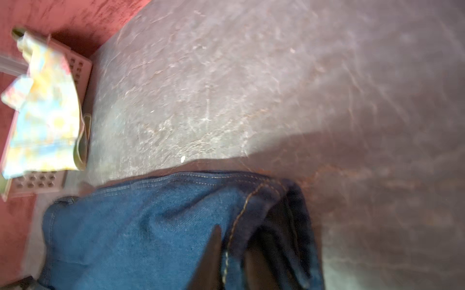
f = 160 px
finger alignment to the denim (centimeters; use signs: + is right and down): -10.8, +7.8
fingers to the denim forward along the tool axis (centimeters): 5.2
